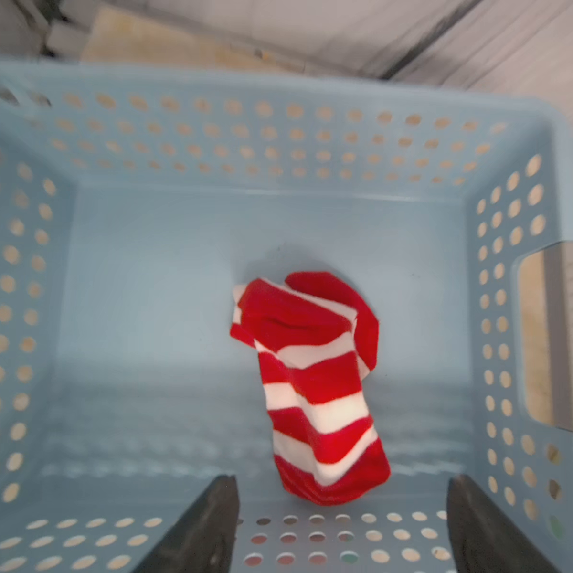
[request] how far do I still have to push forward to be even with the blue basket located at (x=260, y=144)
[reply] 0.136 meters
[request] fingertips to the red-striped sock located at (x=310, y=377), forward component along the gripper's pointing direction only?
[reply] 0.061 meters
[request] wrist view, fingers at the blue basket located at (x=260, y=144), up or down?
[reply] up
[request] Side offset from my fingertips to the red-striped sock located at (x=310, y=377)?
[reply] 0.011 meters to the left
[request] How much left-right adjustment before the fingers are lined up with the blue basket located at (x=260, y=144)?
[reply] 0.040 meters to the left
